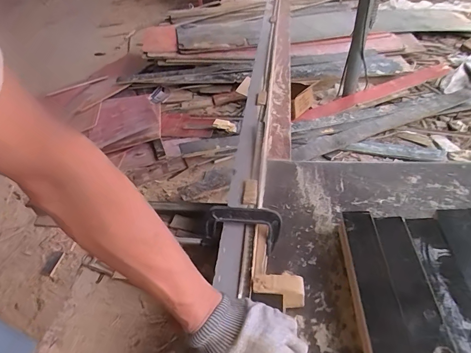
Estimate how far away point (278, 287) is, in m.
0.491
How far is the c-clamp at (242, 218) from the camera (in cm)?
57.7
